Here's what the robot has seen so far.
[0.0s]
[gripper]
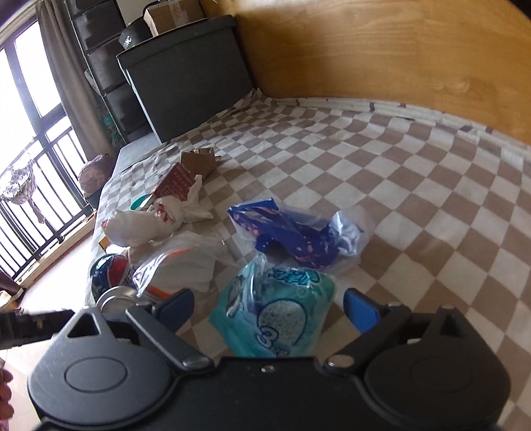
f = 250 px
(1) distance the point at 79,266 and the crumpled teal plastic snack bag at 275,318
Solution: 2052mm
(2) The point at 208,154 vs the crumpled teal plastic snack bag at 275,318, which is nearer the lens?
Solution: the crumpled teal plastic snack bag at 275,318
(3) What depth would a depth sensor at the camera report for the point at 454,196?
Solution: 220mm
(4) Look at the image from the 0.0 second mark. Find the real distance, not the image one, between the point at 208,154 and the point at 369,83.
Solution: 331mm
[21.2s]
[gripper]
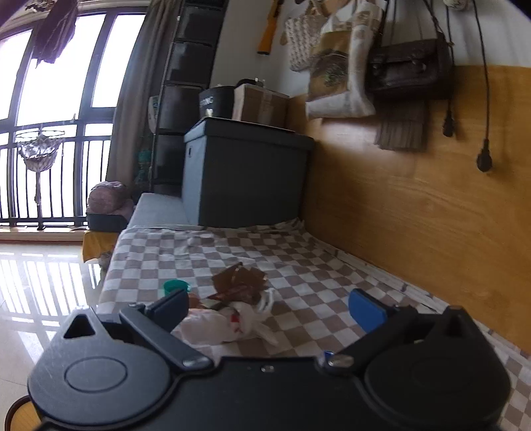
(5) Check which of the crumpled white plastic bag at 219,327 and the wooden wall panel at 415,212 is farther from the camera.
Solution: the wooden wall panel
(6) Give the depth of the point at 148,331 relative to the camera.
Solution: 67mm
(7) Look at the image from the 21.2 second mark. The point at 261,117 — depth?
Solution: 949mm
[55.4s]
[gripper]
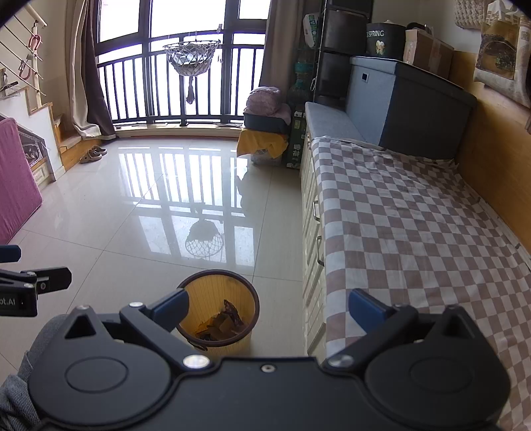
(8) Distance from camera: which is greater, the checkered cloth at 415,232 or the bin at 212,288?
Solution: the bin
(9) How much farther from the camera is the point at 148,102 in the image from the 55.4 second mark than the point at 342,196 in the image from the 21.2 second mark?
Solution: 1399mm
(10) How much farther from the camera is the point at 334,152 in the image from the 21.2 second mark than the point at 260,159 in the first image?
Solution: 303mm
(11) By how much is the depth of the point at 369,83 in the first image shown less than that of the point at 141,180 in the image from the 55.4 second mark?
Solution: 1225mm
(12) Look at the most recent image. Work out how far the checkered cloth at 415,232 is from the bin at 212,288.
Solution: 610mm
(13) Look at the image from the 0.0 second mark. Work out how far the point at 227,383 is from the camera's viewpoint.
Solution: 49mm
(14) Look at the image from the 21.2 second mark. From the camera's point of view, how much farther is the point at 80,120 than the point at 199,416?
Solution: 1437mm
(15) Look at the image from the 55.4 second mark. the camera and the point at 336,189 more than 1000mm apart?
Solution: nope
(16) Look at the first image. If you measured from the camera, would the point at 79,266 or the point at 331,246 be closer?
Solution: the point at 331,246
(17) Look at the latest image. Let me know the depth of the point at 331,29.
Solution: 1081mm
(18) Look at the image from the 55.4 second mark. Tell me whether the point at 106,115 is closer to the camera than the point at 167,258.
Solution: nope
